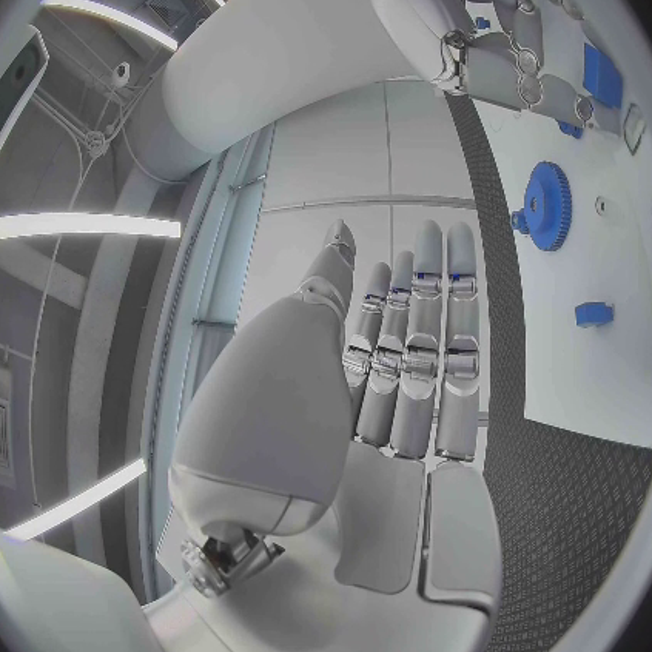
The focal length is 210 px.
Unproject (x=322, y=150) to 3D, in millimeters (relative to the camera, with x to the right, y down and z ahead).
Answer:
(-12, -960, 1242)

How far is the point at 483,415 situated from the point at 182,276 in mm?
2274

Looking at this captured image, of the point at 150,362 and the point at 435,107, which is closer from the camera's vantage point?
the point at 435,107

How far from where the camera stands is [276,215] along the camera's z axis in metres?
1.28

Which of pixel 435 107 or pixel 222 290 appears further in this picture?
pixel 222 290

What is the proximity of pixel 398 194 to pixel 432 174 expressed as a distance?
9.08 inches

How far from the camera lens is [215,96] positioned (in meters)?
1.01

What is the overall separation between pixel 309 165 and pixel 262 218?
0.43m

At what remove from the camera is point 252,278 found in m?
1.26

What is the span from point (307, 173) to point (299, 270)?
0.58 m

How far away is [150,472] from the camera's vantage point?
1.34 meters

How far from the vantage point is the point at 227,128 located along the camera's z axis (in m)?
1.28

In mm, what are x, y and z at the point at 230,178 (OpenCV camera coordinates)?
(-1041, -1306, 1939)

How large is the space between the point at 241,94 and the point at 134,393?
2.18 m

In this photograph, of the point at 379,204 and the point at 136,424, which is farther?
the point at 136,424

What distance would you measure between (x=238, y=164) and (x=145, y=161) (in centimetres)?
101.9

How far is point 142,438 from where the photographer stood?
128.5 cm

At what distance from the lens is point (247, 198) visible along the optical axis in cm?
185.2

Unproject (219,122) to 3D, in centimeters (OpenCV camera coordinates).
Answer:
(-82.0, -128.0, 121.3)

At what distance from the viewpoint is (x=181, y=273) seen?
1607 millimetres

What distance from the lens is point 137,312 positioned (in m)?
1.49
